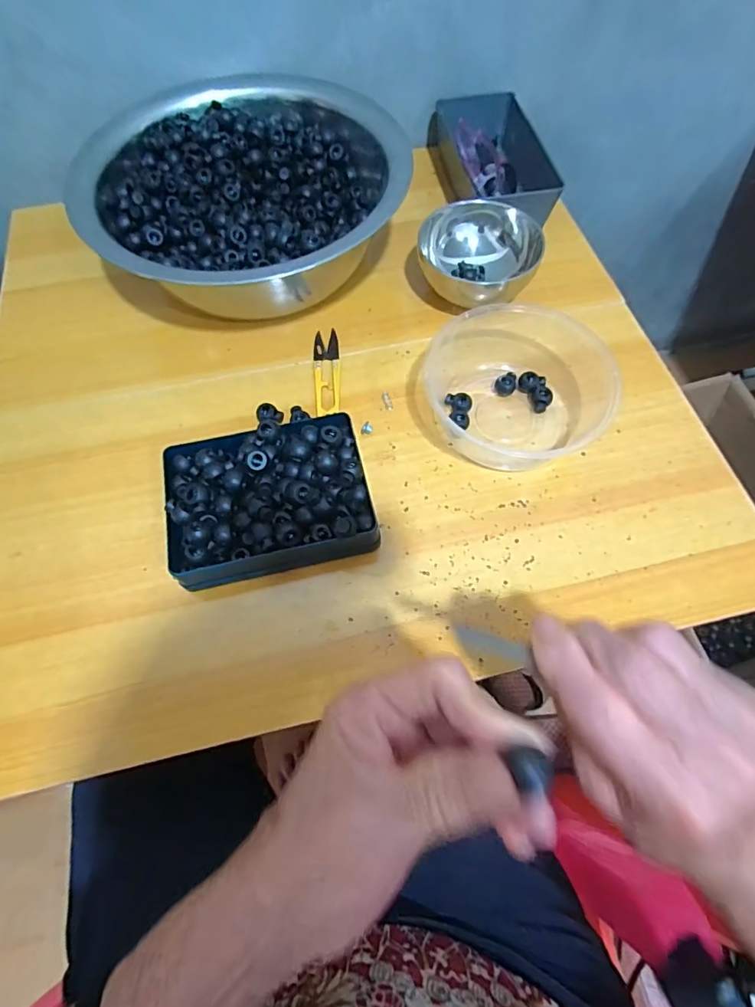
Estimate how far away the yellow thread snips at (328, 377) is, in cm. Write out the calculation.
Edge pixels: (331, 328), (333, 413)
Real size: about 7.6 cm
Size in the image = sqrt((333 - 331)^2 + (413 - 328)^2) = 85 px
Focal length: about 490 px
Depth = focal length * real size / size in the image = 490 * 7.6 / 85 = 43.8 cm
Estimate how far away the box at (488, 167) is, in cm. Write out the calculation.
Edge pixels: (469, 96), (541, 227)
Real size: about 16.1 cm
Size in the image = sqrt((541 - 469)^2 + (227 - 96)^2) = 149 px
Depth = focal length * real size / size in the image = 490 * 16.1 / 149 = 52.9 cm
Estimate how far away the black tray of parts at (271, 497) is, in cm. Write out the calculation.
Edge pixels: (164, 512), (363, 468)
Real size: about 15.0 cm
Size in the image = sqrt((363 - 164)^2 + (512 - 468)^2) = 204 px
Depth = focal length * real size / size in the image = 490 * 15.0 / 204 = 36.0 cm
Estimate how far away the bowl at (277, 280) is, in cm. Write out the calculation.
Edge pixels: (63, 192), (407, 192)
Real size: about 33.0 cm
Size in the image = 407 - 63 = 344 px
Depth = focal length * real size / size in the image = 490 * 33.0 / 344 = 47.0 cm
